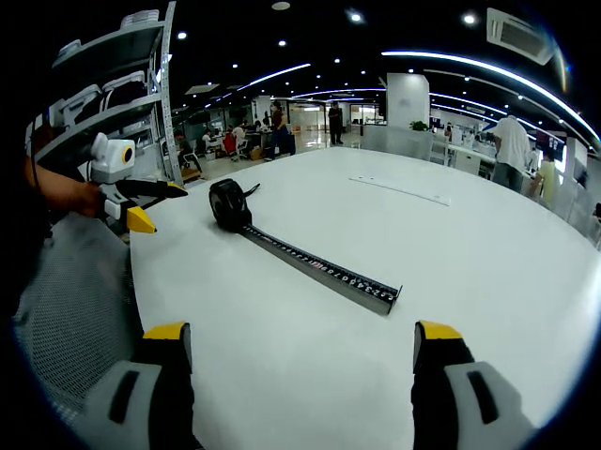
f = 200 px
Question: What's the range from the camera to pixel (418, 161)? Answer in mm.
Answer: 840 millimeters

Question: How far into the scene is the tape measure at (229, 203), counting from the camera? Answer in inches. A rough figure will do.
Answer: 13 inches

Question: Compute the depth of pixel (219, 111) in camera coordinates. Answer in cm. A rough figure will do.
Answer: 519 centimeters

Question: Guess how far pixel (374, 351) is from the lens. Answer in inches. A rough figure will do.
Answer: 6 inches

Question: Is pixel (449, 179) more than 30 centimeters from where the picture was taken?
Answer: Yes

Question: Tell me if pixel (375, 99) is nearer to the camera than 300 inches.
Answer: Yes

